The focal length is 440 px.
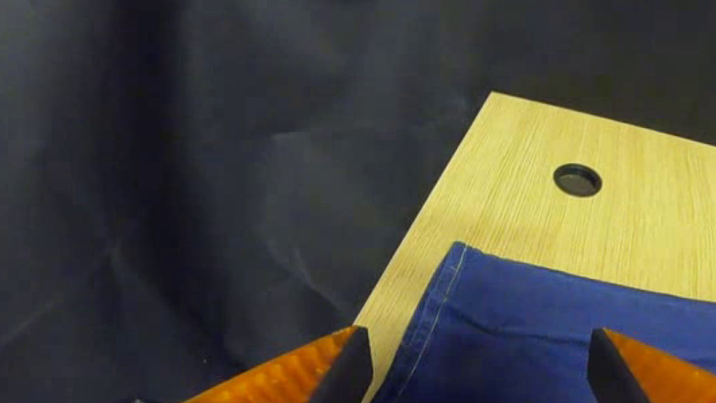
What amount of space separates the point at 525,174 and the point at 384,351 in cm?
28.1

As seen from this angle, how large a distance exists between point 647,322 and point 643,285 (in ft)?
0.166

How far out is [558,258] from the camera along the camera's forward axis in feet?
1.227

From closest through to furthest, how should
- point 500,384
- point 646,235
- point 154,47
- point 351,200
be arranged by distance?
point 500,384 < point 646,235 < point 154,47 < point 351,200

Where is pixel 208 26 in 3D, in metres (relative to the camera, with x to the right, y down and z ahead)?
(-0.212, -0.247, 0.505)

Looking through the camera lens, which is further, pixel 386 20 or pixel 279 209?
pixel 279 209

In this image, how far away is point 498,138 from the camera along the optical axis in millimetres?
522

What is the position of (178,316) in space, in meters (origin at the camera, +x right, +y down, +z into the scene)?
(-0.310, 0.216, 0.661)

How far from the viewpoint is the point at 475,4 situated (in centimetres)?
47.6

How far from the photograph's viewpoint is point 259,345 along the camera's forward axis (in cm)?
88.4

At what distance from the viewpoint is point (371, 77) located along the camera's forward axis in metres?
0.585

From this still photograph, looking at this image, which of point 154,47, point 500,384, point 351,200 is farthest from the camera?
point 351,200

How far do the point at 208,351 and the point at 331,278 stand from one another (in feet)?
0.986

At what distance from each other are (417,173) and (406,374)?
17.13 inches

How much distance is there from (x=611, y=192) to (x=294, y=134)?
446mm

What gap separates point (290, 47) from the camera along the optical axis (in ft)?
1.801

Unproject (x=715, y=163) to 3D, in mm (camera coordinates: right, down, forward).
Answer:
(479, -49, 437)

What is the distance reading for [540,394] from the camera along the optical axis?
27.2 cm

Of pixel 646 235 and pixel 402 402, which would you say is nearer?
pixel 402 402

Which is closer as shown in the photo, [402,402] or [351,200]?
[402,402]

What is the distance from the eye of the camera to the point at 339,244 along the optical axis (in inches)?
29.58

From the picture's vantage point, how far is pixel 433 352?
314 mm

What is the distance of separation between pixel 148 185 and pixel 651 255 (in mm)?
615
